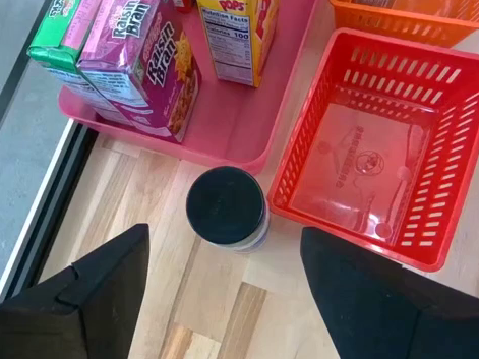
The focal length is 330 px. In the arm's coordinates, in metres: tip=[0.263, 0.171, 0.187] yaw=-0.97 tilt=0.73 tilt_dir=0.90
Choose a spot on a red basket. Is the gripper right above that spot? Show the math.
Red basket: pixel (372, 179)
Going straight down, the gripper lands at: (265, 275)
Error right in the image ≈ 0.092 m
Error up in the image ≈ 0.074 m
Image right, in the arm's axes = (cos(yaw), sin(yaw)) = (cos(-0.97), sin(-0.97)) = (0.565, -0.825)
Image up, in the arm's axes = (-sin(yaw), cos(yaw)) = (0.825, 0.565)
Move = error right * image right + error up * image up = 0.092 * (0.565, -0.825) + 0.074 * (0.825, 0.565) = (0.113, -0.034) m
Target = tip + move = (0.263, 0.171) + (0.113, -0.034) = (0.376, 0.137) m
Length of the move = sqrt(0.113^2 + (-0.034)^2) = 0.118 m
Lined up (within 0.02 m)? 0.118 >= 0.02, so no
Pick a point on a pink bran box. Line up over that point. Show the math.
Pink bran box: pixel (137, 64)
Going straight down, the gripper lands at: (265, 275)
Error right in the image ≈ -0.063 m
Error up in the image ≈ 0.123 m
Image right, in the arm's axes = (cos(yaw), sin(yaw)) = (cos(-0.97), sin(-0.97)) = (0.565, -0.825)
Image up, in the arm's axes = (-sin(yaw), cos(yaw)) = (0.825, 0.565)
Move = error right * image right + error up * image up = -0.063 * (0.565, -0.825) + 0.123 * (0.825, 0.565) = (0.066, 0.121) m
Target = tip + move = (0.263, 0.171) + (0.066, 0.121) = (0.329, 0.292) m
Length of the move = sqrt(0.066^2 + 0.121^2) = 0.138 m
Lined up before moving (within 0.02 m)? 0.138 >= 0.02, so no
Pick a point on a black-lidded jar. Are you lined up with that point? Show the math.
Black-lidded jar: pixel (228, 214)
Going straight down, the gripper lands at: (265, 275)
Error right in the image ≈ -0.010 m
Error up in the image ≈ 0.025 m
Image right, in the arm's axes = (cos(yaw), sin(yaw)) = (cos(-0.97), sin(-0.97)) = (0.565, -0.825)
Image up, in the arm's axes = (-sin(yaw), cos(yaw)) = (0.825, 0.565)
Move = error right * image right + error up * image up = -0.010 * (0.565, -0.825) + 0.025 * (0.825, 0.565) = (0.015, 0.022) m
Target = tip + move = (0.263, 0.171) + (0.015, 0.022) = (0.278, 0.193) m
Length of the move = sqrt(0.015^2 + 0.022^2) = 0.027 m
Lined up (within 0.02 m)? 0.027 >= 0.02, so no
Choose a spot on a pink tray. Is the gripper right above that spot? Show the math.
Pink tray: pixel (237, 112)
Going straight down, the gripper lands at: (265, 275)
Error right in the image ≈ -0.015 m
Error up in the image ≈ 0.150 m
Image right, in the arm's axes = (cos(yaw), sin(yaw)) = (cos(-0.97), sin(-0.97)) = (0.565, -0.825)
Image up, in the arm's axes = (-sin(yaw), cos(yaw)) = (0.825, 0.565)
Move = error right * image right + error up * image up = -0.015 * (0.565, -0.825) + 0.150 * (0.825, 0.565) = (0.115, 0.097) m
Target = tip + move = (0.263, 0.171) + (0.115, 0.097) = (0.378, 0.268) m
Length of the move = sqrt(0.115^2 + 0.097^2) = 0.150 m
Lined up (within 0.02 m)? 0.150 >= 0.02, so no
